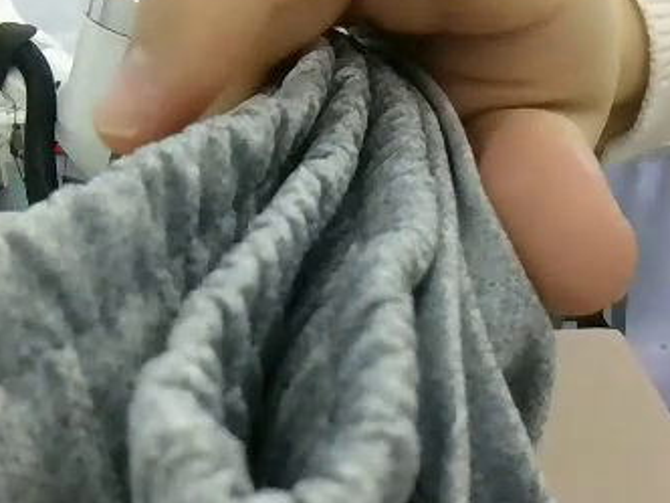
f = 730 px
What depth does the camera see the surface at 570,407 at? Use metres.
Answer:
0.772
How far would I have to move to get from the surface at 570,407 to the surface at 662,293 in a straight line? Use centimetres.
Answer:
216.5
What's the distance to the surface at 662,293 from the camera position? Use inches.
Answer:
105.5
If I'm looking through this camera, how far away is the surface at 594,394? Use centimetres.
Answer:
78.4
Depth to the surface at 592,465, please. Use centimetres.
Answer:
68.4
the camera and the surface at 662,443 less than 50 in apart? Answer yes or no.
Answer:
yes
